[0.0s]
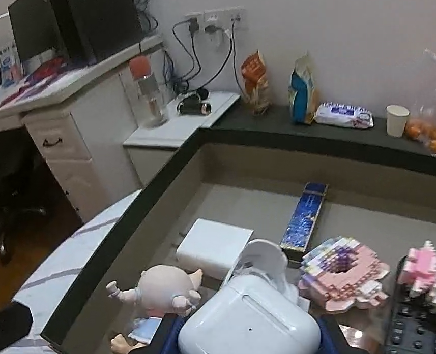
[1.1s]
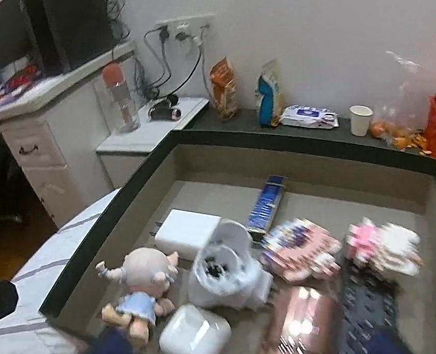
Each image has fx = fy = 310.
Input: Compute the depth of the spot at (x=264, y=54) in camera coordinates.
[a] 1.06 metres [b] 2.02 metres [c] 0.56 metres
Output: [a]
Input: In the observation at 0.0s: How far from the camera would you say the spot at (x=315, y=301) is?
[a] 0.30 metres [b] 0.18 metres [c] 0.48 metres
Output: [b]
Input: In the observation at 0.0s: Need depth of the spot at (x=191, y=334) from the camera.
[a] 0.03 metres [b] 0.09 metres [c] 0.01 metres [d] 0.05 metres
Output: [b]
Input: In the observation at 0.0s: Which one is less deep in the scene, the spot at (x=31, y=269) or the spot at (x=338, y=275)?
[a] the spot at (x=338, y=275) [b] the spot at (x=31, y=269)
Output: [a]
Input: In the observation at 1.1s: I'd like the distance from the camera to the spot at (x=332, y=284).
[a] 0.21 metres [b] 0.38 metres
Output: [a]
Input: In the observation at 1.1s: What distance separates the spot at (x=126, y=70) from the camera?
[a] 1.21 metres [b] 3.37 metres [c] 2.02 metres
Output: [a]
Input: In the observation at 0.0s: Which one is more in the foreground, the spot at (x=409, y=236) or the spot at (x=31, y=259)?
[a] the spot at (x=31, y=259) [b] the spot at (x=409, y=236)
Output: [b]
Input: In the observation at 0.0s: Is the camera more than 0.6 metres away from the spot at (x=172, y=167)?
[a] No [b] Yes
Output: [a]
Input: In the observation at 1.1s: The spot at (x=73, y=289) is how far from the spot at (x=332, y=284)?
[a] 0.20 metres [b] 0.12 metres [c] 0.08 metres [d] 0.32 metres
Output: [a]
